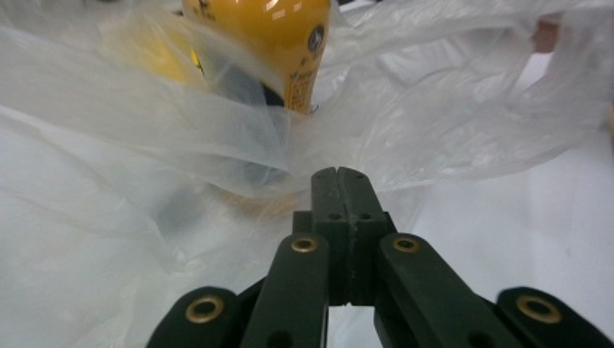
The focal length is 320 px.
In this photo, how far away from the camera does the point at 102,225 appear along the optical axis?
7.73 inches

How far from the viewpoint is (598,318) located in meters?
0.181

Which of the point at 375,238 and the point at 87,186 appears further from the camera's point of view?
the point at 87,186

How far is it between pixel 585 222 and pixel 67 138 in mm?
387

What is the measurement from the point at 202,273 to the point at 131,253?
47 mm

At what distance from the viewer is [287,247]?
0.240ft

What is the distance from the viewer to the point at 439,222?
8.48 inches

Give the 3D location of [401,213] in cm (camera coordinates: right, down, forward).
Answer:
(6.5, 2.7, 21.7)

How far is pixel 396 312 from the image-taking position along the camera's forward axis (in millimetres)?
69

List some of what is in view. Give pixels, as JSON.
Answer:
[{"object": "film", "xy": [433, 109]}, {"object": "bottle", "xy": [275, 44]}]

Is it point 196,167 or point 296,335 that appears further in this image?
point 196,167

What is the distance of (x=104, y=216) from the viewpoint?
20.1 centimetres

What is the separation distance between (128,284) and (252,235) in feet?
0.246

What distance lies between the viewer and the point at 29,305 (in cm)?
16.7

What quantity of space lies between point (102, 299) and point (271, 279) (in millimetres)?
161

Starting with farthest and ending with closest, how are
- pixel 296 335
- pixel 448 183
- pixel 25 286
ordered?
1. pixel 448 183
2. pixel 25 286
3. pixel 296 335

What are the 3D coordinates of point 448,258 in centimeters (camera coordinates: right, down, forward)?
(8.9, 5.3, 19.7)

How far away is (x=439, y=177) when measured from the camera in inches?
9.43
